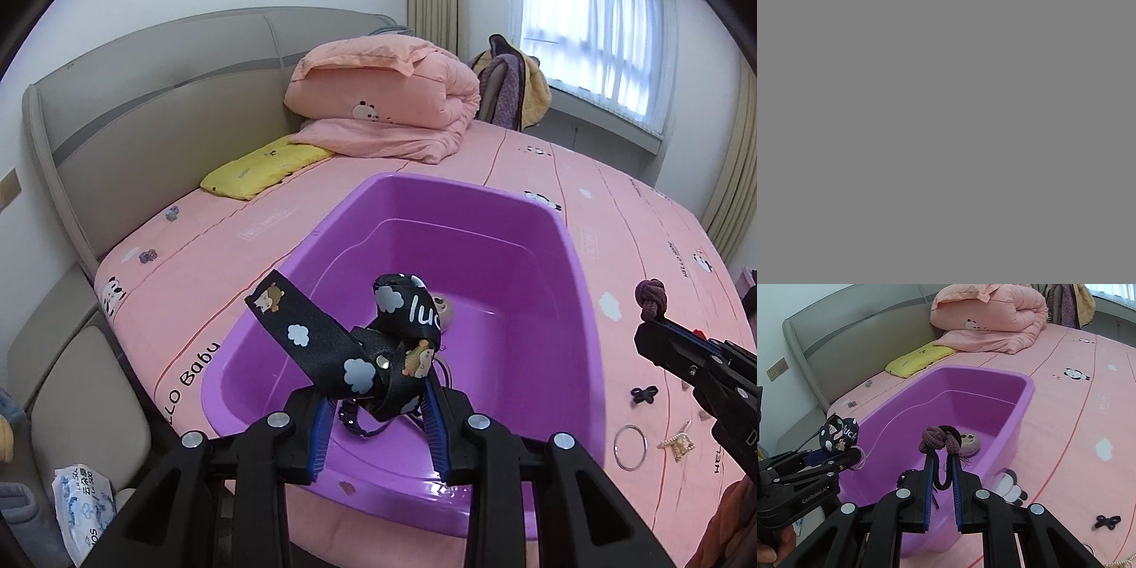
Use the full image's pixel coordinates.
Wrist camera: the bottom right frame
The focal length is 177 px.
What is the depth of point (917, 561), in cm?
25.2
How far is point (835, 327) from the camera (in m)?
0.79
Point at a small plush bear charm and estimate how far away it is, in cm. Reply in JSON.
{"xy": [969, 443], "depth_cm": 41.5}
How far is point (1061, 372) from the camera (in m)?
0.61
